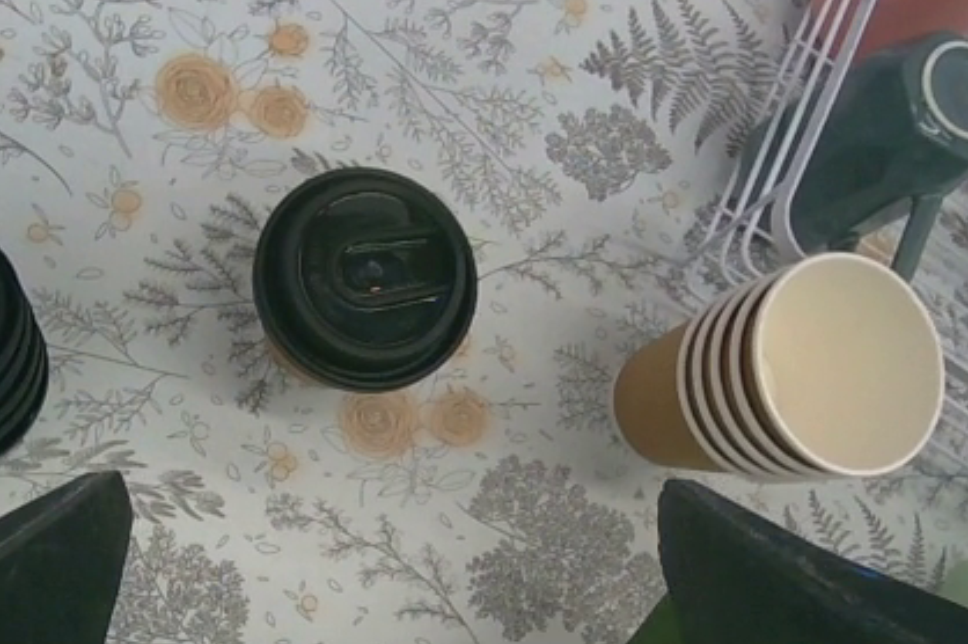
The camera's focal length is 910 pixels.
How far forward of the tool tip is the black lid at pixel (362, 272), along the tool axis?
0.173 metres

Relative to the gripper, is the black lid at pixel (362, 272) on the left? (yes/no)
Yes

